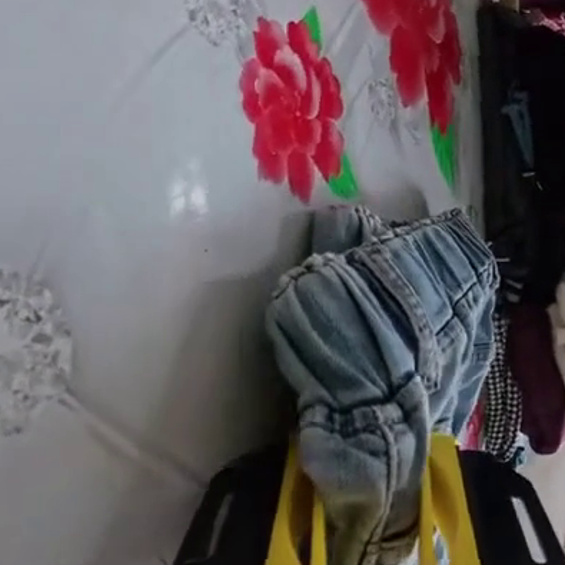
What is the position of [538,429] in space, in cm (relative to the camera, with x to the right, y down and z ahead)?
(31.7, 16.6, 40.6)

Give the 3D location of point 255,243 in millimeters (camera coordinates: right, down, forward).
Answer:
(-8, -12, 128)

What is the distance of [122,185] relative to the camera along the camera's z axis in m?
0.091

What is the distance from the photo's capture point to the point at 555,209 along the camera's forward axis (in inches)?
14.18

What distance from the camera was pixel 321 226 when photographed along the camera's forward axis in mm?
153

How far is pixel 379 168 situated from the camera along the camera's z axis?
0.201 m

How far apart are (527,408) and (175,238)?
48.2 centimetres

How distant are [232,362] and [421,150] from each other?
0.194 metres

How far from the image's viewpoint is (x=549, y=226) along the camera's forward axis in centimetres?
37.1

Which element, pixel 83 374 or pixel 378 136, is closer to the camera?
pixel 83 374

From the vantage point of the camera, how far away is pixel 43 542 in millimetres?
67

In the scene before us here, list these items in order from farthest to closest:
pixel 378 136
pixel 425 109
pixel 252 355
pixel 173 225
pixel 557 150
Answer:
1. pixel 557 150
2. pixel 425 109
3. pixel 378 136
4. pixel 252 355
5. pixel 173 225

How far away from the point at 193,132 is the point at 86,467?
84 millimetres

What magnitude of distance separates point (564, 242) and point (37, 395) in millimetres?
452

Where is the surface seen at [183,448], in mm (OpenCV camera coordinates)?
(-27, 41, 99)

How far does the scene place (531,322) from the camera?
39.8 centimetres

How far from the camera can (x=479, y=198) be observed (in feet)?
1.267

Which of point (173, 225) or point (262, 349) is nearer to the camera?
point (173, 225)

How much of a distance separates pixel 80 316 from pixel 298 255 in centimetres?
8.1

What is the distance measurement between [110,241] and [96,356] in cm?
2.5

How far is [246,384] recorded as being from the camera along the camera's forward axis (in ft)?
0.396

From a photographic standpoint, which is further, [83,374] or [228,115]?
[228,115]

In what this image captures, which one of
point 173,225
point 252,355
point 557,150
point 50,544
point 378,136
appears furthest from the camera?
point 557,150
